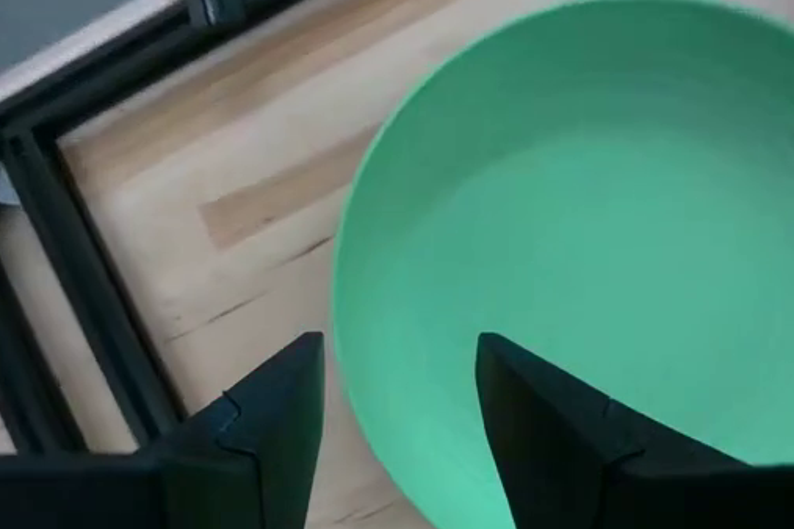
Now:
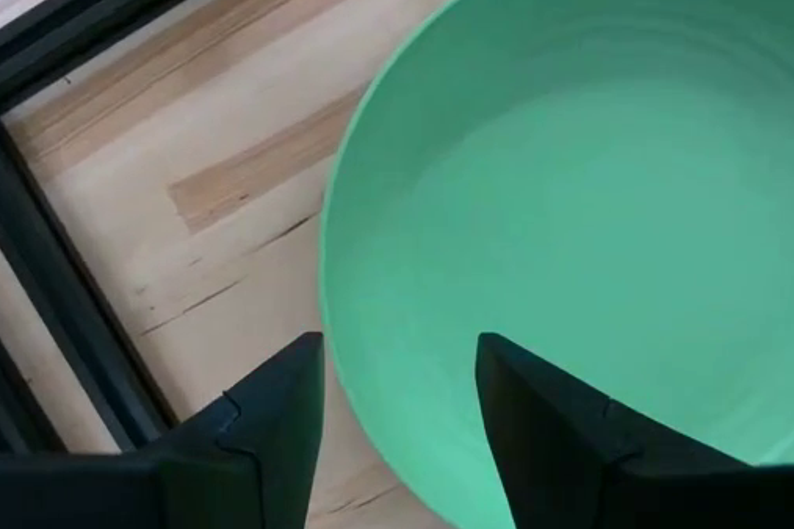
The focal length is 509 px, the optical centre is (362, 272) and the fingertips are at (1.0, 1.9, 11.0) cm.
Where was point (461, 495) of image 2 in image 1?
[459, 507]
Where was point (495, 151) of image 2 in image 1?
[502, 184]
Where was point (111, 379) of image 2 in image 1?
[137, 384]
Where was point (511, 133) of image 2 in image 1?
[517, 170]
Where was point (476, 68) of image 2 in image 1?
[484, 109]
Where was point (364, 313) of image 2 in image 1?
[373, 328]
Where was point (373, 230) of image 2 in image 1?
[384, 252]
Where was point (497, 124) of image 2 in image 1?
[504, 161]
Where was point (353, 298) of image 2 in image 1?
[363, 312]
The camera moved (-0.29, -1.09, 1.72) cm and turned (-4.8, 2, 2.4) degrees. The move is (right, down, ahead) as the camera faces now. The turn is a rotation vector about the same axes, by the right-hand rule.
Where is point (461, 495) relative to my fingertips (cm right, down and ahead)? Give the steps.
In image 1: (459, 507)
Lens distortion: small
Without the rotation = (459, 507) rotated by (4.8, -2, -2.4) degrees = (446, 452)
Parallax in y = 452 − 495 = -43 px
Pixels from centre = 452 − 272 = 180 px
Depth = (focal length × move down − pixels from centre × move ahead) / parallax = (509 × (-1.09) − 180 × 1.72) / (-43) = (-554.81 − 309.6) / (-43) = -864.41 / (-43) = 20.1 cm
Right of the camera = (x − centre x) × depth / focal length = (461 − 362) × 20.1 / 509 = 3.9 cm
Down from the camera = (y − centre y) × depth / focal length = (495 − 272) × 20.1 / 509 = 8.8 cm
From the fingertips = (right, down, depth) − fingertips = (3.9, 8.8, 20.1) − (1.0, 1.9, 11.0) = (2.9, 6.9, 9.1) cm
Between the fingers? no
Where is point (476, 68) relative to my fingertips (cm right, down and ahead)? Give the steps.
In image 1: (484, 109)
Lens distortion: small
Without the rotation = (484, 109) rotated by (4.8, -2, -2.4) degrees = (461, 57)
Parallax in x = 461 − 476 = -15 px
Pixels from centre = 461 − 362 = 99 px
Depth = (focal length × move right − pixels from centre × move ahead) / parallax = (509 × (-0.29) − 99 × 1.72) / (-15) = (-147.61 − 170.28) / (-15) = -317.89 / (-15) = 21.2 cm
Right of the camera = (x − centre x) × depth / focal length = (476 − 362) × 21.2 / 509 = 4.7 cm
Down from the camera = (y − centre y) × depth / focal length = (68 − 272) × 21.2 / 509 = -8.5 cm
From the fingertips = (right, down, depth) − fingertips = (4.7, -8.5, 21.2) − (1.0, 1.9, 11.0) = (3.7, -10.4, 10.2) cm
Between the fingers? no
